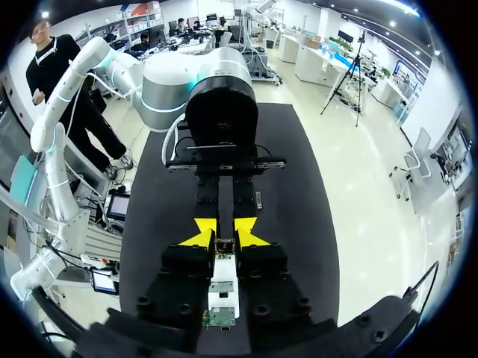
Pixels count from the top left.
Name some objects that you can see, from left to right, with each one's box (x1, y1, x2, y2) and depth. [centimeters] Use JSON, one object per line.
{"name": "black tablet", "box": [106, 193, 130, 222], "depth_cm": 85.5}
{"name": "white cabinet", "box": [279, 34, 299, 63], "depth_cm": 257.9}
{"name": "white cabinet", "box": [295, 45, 338, 87], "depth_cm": 217.0}

